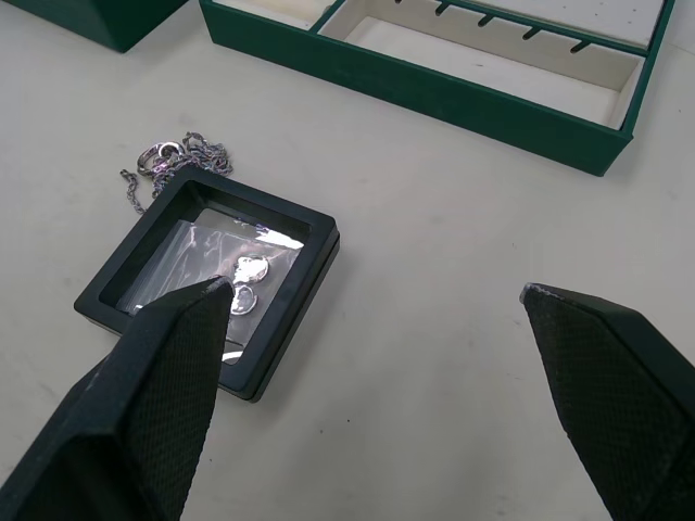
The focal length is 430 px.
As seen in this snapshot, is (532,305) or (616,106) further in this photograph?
(616,106)

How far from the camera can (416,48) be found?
0.682 ft

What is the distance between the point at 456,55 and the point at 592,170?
0.084m

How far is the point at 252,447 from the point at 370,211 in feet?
0.315

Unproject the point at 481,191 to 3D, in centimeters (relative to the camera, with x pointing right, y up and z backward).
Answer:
(5.6, 2.9, -17.6)

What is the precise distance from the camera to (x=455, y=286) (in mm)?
155

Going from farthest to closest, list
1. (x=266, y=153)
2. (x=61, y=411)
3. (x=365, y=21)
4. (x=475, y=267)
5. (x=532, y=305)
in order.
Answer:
(x=365, y=21) → (x=266, y=153) → (x=475, y=267) → (x=532, y=305) → (x=61, y=411)

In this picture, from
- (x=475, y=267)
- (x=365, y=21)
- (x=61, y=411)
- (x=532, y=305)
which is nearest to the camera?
(x=61, y=411)

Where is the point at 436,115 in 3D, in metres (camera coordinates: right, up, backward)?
(0.041, 0.066, -0.194)

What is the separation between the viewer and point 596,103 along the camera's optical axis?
0.192m

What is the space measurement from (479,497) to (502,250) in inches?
3.37

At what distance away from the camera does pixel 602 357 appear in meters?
0.073

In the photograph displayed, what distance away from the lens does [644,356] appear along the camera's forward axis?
0.065 m

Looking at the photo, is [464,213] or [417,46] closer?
[464,213]

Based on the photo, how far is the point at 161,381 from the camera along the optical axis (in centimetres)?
6.3

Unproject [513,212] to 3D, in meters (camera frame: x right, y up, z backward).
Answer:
(0.067, 0.020, -0.170)

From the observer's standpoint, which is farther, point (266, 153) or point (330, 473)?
point (266, 153)

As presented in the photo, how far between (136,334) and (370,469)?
0.295 ft

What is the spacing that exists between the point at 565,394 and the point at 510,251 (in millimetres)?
84

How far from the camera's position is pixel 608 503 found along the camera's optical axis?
0.072 metres

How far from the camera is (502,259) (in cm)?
16.0

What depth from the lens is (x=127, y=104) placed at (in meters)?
0.206

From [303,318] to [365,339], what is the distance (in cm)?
2.3
